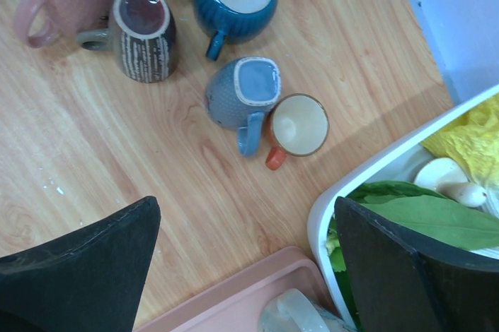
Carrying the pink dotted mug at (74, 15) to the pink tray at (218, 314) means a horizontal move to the right in the frame.
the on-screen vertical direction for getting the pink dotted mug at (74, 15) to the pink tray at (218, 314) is down
